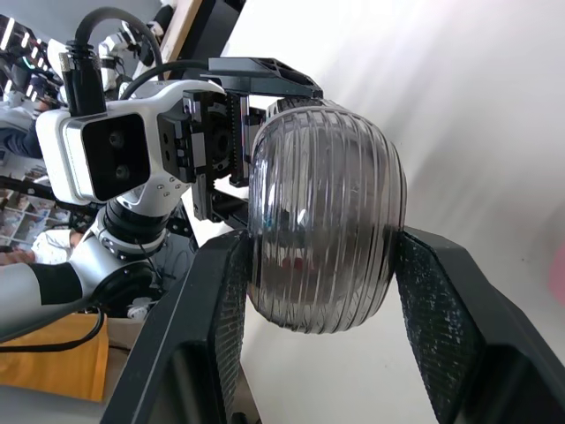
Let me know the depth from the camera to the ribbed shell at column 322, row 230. Approx. 8.5 centimetres
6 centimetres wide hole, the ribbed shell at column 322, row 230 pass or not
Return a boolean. True
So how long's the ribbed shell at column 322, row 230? Approx. 6.6 centimetres
